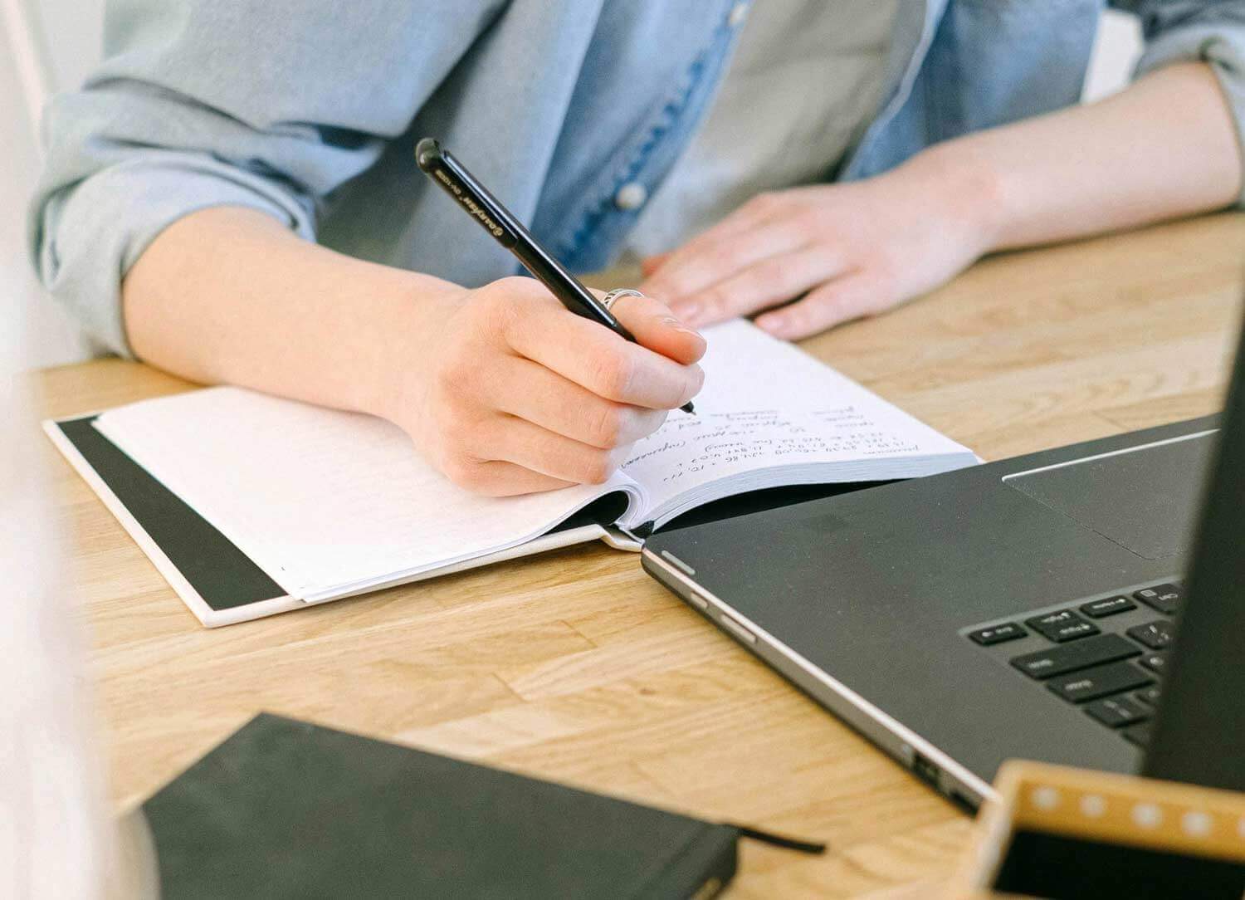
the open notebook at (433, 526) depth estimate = 64.7 centimetres
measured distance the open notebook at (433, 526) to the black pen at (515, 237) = 9.8 centimetres
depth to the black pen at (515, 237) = 63.5 centimetres
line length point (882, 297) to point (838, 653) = 33.8 centimetres
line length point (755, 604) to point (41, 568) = 24.6 centimetres
